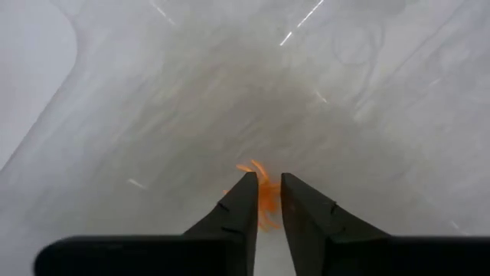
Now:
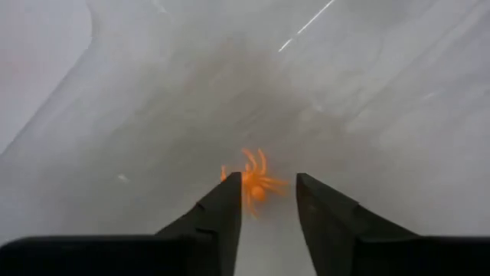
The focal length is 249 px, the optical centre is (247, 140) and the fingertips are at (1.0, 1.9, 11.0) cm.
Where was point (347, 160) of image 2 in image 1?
[356, 163]
